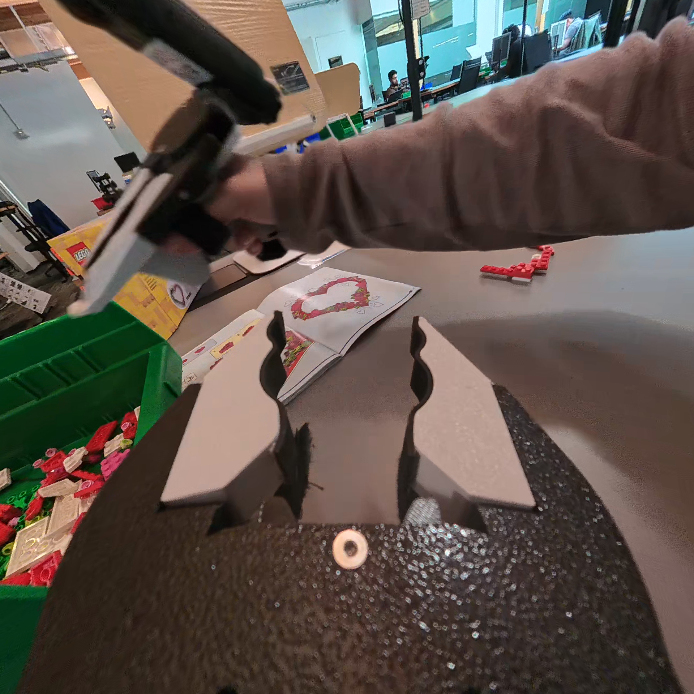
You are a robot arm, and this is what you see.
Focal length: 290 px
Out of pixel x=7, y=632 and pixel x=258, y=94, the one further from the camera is pixel x=258, y=94.
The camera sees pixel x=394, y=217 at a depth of 8 inches.
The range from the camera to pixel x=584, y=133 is 6 inches.
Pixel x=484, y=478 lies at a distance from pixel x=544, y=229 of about 8 inches.
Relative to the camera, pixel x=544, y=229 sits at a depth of 8 inches.
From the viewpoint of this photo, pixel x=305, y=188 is 8 inches away.
